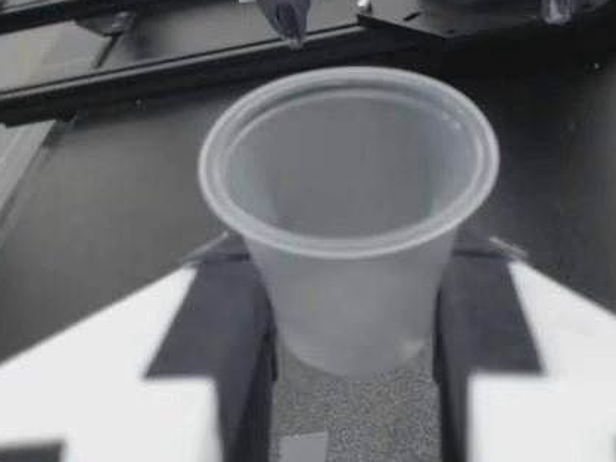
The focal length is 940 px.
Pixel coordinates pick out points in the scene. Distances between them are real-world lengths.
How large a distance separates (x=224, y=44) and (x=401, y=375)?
1.306ft

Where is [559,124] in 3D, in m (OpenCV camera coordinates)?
(0.135, -0.058, 0.501)

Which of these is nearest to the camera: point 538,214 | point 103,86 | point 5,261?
point 538,214

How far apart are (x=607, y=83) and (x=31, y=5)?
1.741ft

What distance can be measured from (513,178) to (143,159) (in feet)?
0.79

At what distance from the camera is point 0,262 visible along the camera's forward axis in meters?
0.53

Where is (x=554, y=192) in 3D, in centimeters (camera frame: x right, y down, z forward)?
(11.9, -1.9, 45.1)

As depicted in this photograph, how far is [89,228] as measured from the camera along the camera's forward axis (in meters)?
0.54

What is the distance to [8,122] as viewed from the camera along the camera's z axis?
699 mm

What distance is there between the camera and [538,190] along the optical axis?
0.46 m

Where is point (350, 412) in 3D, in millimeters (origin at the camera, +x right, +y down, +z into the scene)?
(16, 71, 365)

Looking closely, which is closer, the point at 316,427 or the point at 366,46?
the point at 316,427

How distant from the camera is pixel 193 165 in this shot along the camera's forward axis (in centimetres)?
56.8

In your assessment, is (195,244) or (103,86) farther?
(103,86)

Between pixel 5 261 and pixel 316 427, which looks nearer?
pixel 316 427

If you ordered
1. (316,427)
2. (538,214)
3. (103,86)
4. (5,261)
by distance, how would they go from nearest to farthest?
(316,427), (538,214), (5,261), (103,86)

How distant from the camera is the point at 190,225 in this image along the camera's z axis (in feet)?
1.68

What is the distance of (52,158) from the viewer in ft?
2.06

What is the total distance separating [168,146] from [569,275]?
29.4cm

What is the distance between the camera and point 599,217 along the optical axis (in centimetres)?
42.6

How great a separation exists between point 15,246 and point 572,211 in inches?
12.24

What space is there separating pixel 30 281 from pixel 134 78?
0.682ft

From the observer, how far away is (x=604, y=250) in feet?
1.33
